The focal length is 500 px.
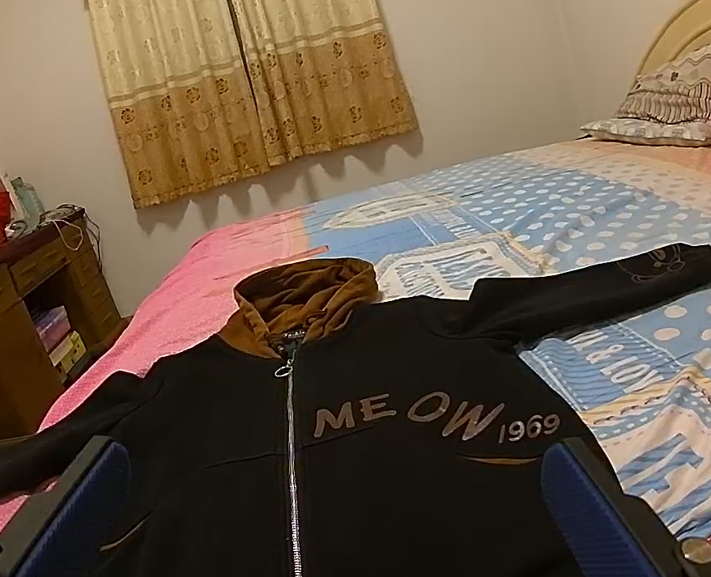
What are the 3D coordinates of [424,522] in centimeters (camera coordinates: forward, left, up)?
(32.8, -5.1, -16.7)

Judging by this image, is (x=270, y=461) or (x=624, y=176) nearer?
(x=270, y=461)

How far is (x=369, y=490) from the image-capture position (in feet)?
1.222

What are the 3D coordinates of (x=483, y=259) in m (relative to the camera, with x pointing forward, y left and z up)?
(0.793, -0.207, 0.047)

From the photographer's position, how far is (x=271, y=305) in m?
0.764

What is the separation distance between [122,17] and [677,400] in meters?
2.610

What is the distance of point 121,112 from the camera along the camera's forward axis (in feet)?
7.110

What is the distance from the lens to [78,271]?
2157 millimetres

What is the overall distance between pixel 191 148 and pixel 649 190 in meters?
2.002

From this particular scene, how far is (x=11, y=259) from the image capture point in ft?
5.398

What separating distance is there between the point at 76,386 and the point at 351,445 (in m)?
0.505

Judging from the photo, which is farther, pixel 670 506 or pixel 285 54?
pixel 285 54

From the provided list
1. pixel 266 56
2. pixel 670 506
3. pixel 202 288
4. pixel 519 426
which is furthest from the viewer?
pixel 266 56

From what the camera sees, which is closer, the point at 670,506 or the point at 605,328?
the point at 670,506

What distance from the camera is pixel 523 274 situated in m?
0.695

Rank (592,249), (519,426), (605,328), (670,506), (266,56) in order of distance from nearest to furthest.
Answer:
(670,506), (519,426), (605,328), (592,249), (266,56)

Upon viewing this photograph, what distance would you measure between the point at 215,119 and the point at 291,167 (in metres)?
0.446

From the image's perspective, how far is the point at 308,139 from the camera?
229.6cm

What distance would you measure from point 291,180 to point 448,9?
3.868 feet

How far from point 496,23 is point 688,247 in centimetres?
208.9

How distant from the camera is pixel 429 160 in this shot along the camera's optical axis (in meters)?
2.437

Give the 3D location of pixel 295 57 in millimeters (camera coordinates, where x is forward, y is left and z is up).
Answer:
(2170, 275, 1089)

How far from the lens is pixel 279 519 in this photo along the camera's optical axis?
0.365 meters
